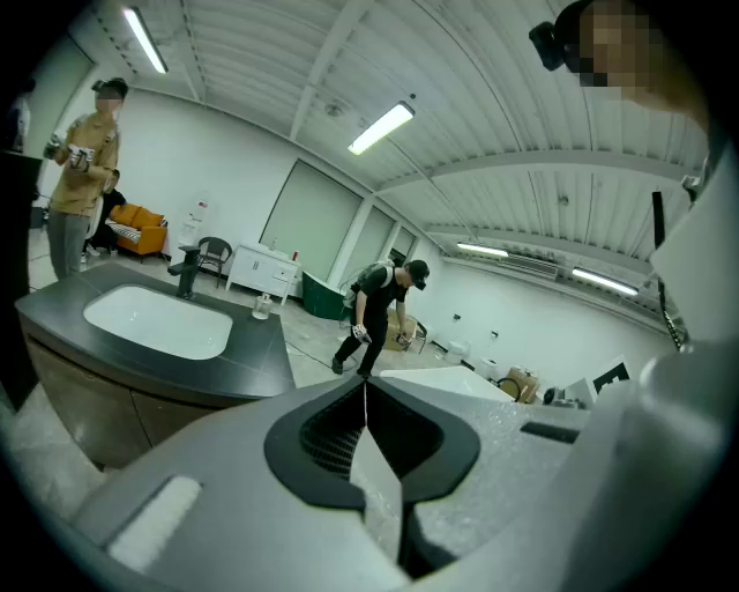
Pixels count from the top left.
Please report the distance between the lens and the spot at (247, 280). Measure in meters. 2.404 meters.
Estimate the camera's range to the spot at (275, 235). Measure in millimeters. 2943 millimeters.
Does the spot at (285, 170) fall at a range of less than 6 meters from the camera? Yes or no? Yes.
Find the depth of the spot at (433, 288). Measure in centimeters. 547.2 centimeters.
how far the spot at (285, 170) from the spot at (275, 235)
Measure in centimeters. 121.2 centimeters.
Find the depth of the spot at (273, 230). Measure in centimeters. 289.2 centimeters.
